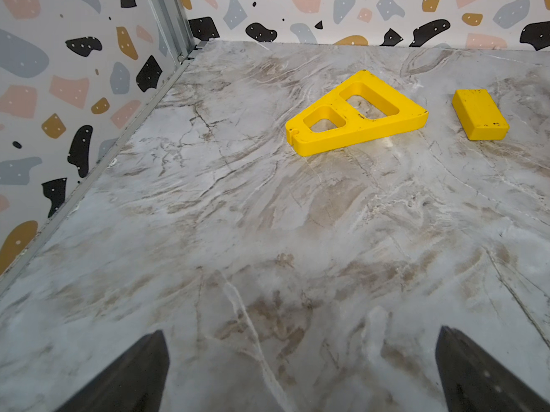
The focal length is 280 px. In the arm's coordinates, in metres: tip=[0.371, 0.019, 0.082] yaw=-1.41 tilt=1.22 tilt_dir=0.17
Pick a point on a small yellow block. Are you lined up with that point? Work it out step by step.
Small yellow block: at (485, 124)
Going straight down, the gripper lands at: (308, 388)
Error right in the image ≈ 0.163 m
Error up in the image ≈ 0.180 m
Image right, in the arm's axes = (cos(yaw), sin(yaw)) = (cos(-1.41), sin(-1.41)) = (0.160, -0.987)
Image up, in the arm's axes = (-sin(yaw), cos(yaw)) = (0.987, 0.160)
Move = error right · image right + error up · image up = 0.163 · (0.160, -0.987) + 0.180 · (0.987, 0.160) = (0.204, -0.132) m
Goal = tip + move = (0.371, 0.019) + (0.204, -0.132) = (0.575, -0.113) m
Length of the move = √(0.204² + (-0.132)²) = 0.243 m
Lined up (within 0.02 m)? 0.243 ≥ 0.02, so no
